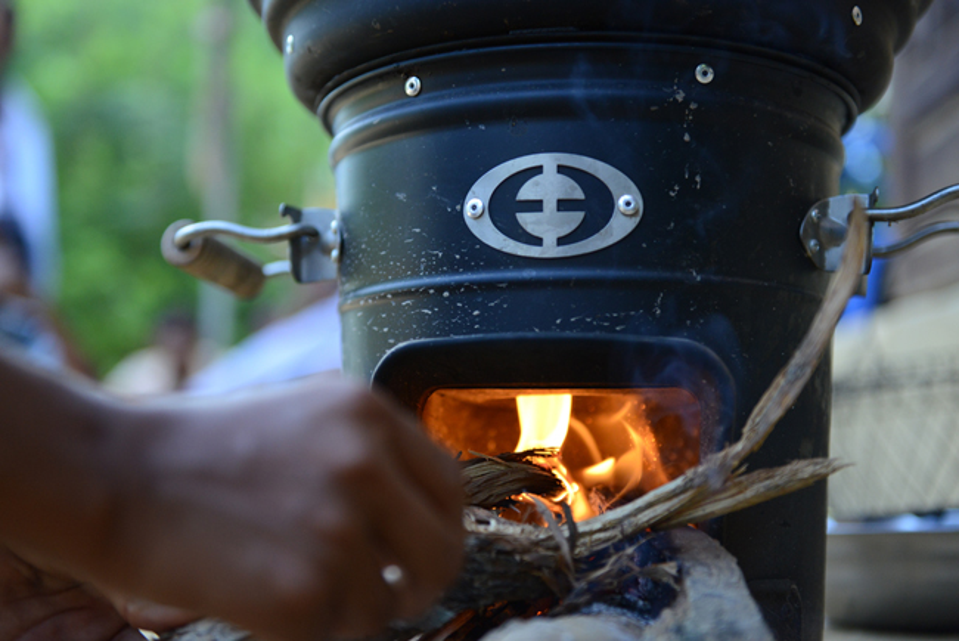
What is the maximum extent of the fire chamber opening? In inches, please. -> 4.8
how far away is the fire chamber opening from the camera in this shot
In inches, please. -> 22.8
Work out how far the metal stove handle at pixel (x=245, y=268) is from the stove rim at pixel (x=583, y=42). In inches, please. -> 8.1
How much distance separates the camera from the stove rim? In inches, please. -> 19.1
